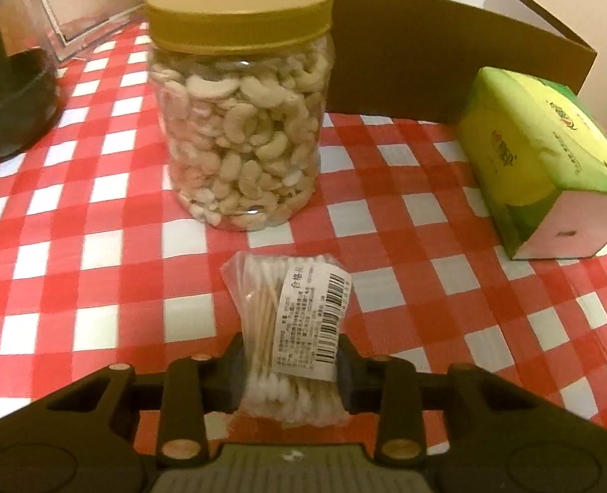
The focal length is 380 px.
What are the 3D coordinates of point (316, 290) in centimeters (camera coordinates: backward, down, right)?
(-14.3, 1.7, 0.5)

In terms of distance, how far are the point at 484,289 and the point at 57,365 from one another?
262 millimetres

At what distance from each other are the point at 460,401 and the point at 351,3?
257 mm

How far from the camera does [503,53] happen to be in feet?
0.823

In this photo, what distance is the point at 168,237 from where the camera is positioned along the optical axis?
226 mm

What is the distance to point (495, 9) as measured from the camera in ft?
1.280

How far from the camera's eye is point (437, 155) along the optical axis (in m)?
0.291

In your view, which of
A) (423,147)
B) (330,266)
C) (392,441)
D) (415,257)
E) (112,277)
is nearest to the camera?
(392,441)

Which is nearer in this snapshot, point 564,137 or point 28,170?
point 564,137

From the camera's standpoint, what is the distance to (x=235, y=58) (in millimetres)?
145

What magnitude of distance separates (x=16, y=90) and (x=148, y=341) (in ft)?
0.783

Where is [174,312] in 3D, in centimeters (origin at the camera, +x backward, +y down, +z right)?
(-19.8, 3.6, -7.1)

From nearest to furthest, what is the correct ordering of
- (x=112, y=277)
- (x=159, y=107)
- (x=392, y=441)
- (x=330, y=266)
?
1. (x=392, y=441)
2. (x=330, y=266)
3. (x=159, y=107)
4. (x=112, y=277)

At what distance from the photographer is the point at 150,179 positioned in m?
0.253

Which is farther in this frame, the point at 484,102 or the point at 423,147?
the point at 423,147

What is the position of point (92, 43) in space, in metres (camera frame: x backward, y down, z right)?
(-0.375, -0.263, -0.268)

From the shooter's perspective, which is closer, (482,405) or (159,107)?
(482,405)

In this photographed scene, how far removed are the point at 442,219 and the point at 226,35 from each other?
0.617 feet

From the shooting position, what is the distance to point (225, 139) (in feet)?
0.586

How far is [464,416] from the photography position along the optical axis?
0.071 metres

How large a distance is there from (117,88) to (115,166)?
12.8cm

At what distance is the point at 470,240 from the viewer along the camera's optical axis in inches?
9.61

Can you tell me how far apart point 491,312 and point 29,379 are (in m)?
0.279
